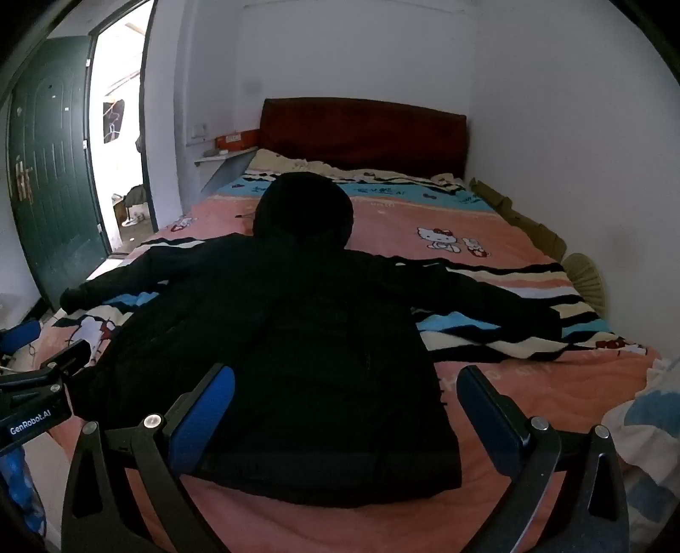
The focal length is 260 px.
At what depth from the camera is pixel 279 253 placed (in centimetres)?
59.8

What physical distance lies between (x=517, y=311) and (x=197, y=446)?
573 millimetres

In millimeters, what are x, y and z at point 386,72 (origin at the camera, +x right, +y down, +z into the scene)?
(286, -1533, 1358)

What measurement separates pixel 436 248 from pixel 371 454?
71.0cm

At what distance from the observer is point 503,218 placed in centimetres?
111.0

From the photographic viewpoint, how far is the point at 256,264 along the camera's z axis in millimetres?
549

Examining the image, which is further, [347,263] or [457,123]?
[457,123]

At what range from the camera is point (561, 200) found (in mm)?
699

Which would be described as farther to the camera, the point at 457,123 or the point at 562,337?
the point at 457,123

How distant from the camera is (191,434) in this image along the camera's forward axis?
0.221 ft

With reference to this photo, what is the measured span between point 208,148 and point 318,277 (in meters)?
1.523

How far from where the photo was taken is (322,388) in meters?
0.269

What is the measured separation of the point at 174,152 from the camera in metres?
1.104

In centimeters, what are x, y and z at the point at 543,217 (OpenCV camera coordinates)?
(81.5, -29.9, 82.7)

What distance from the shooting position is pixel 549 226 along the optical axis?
2.608 ft

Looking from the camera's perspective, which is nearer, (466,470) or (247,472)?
(247,472)

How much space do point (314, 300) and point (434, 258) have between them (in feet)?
1.379

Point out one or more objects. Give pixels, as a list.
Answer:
- white-blue cloth (650, 425)
